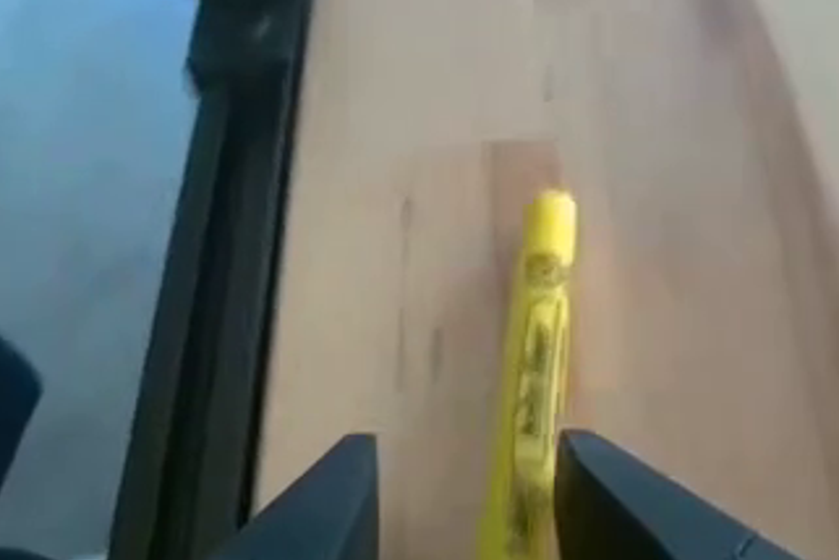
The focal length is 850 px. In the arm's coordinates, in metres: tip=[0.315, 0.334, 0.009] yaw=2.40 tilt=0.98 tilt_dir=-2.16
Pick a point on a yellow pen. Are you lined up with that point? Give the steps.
Yellow pen: pixel (529, 425)
Going straight down, the gripper lands at: (474, 500)
Offset right in the picture ~ 0.008 m
Offset up in the picture ~ 0.007 m
Picture right, in the arm's axes = (cos(yaw), sin(yaw)) = (cos(2.40), sin(2.40)) = (-0.737, 0.675)
Picture up, in the arm's axes = (-sin(yaw), cos(yaw)) = (-0.675, -0.737)
Move = offset right * picture right + offset up * picture up = 0.008 * (-0.737, 0.675) + 0.007 * (-0.675, -0.737) = (-0.011, 0.000) m
Goal = tip + move = (0.315, 0.334) + (-0.011, 0.000) = (0.304, 0.334) m
Length of the move = sqrt((-0.011)**2 + 0.000**2) = 0.011 m
Lined up (within 0.02 m)? 0.011 < 0.02, so yes
